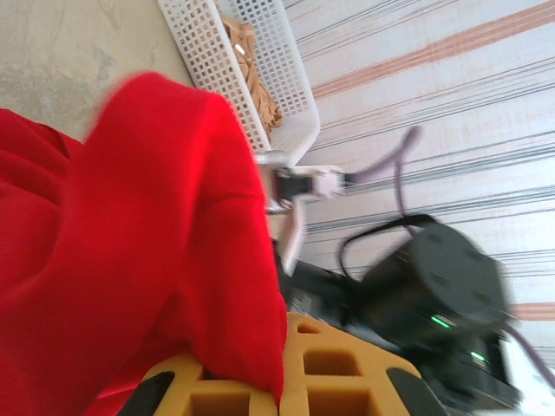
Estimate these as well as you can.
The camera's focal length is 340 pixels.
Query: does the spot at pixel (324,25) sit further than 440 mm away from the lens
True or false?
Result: true
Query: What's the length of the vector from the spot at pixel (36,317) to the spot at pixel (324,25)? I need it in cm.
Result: 76.9 cm
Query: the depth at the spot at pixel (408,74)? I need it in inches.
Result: 25.9 in
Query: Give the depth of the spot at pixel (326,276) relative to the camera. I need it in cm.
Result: 24.5 cm
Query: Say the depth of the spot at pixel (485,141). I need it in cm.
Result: 62.4 cm
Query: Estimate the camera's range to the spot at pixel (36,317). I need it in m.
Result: 0.070 m
